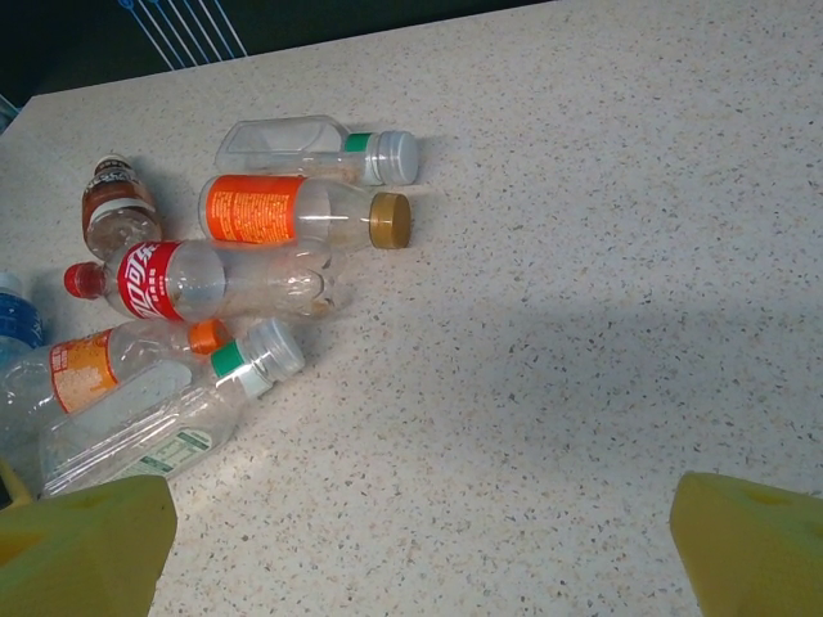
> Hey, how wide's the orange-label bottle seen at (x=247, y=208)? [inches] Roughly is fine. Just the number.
2
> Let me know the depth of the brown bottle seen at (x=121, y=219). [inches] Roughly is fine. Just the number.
16
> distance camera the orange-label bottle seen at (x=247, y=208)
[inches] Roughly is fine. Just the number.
14
